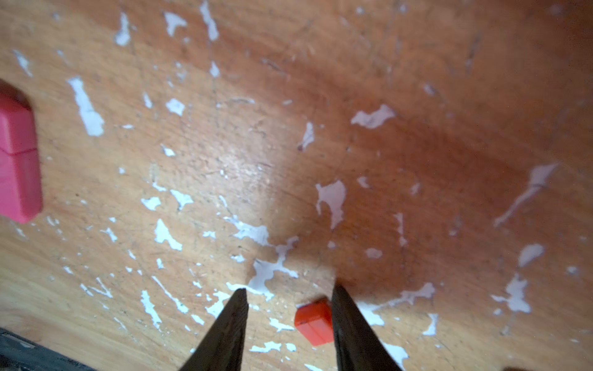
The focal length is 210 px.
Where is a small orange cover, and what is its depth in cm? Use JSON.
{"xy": [313, 321], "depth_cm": 9.6}
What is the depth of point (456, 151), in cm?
6.3
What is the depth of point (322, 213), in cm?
8.0
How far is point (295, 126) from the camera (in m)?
0.068
